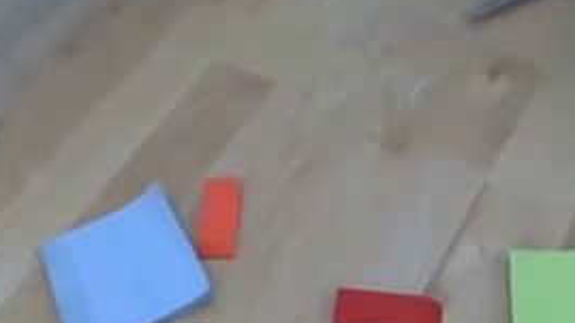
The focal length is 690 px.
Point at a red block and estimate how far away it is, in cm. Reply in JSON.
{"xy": [370, 311], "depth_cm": 32.8}
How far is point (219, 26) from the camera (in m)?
0.471
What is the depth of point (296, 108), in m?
0.417
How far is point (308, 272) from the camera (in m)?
0.351
